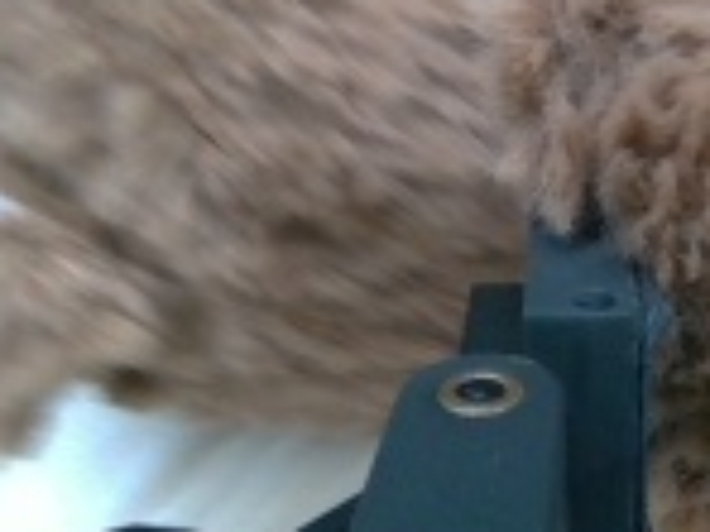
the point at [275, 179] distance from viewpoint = 12.9 cm
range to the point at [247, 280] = 13.9 cm
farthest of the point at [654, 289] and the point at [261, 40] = the point at [261, 40]
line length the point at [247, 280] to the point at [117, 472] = 10.1 cm
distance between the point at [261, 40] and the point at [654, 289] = 6.1 cm
